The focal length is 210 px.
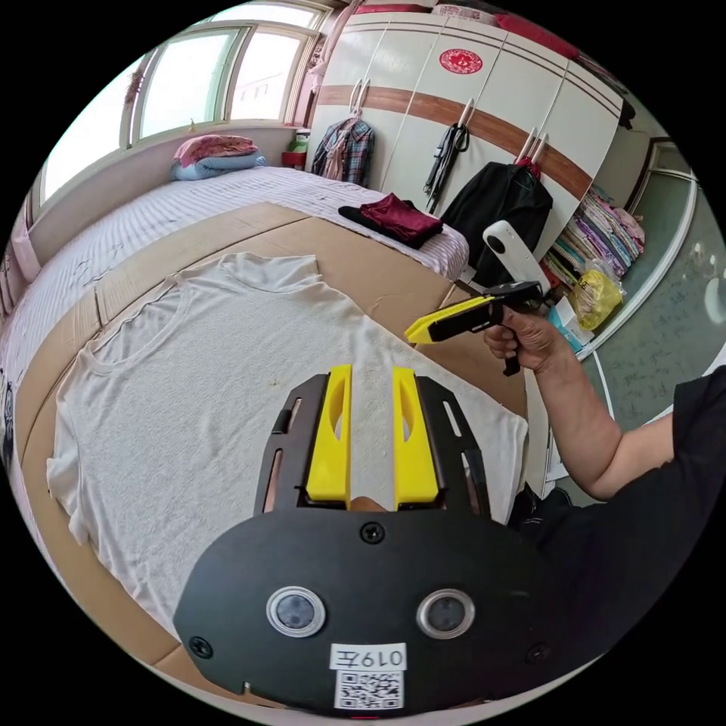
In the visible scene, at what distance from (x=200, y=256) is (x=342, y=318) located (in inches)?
16.00

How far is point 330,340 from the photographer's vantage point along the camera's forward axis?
31.6 centimetres

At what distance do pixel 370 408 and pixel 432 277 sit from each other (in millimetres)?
410

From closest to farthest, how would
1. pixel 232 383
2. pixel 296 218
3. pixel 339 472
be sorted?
pixel 339 472 < pixel 232 383 < pixel 296 218

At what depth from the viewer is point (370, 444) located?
248mm

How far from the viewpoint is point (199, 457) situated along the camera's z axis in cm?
18.6

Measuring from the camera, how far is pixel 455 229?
137.2cm

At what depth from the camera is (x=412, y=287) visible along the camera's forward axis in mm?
458

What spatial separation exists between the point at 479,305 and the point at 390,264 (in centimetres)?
36.0

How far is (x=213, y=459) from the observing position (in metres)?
0.190

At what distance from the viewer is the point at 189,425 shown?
20.0 cm

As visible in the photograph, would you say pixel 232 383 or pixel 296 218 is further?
pixel 296 218

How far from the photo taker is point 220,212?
573mm

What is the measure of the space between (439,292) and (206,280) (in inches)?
20.20

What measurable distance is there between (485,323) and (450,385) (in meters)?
0.139

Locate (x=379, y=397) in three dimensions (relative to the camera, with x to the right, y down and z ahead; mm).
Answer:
(19, 38, 284)

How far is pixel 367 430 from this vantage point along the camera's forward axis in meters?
0.256

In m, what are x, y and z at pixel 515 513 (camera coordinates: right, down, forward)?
(0.257, 0.248, 0.259)

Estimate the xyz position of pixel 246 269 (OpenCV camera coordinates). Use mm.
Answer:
(-245, -203, 369)

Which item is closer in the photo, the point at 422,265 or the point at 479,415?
the point at 479,415

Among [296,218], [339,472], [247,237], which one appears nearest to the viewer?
[339,472]

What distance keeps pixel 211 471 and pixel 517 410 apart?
0.487 meters
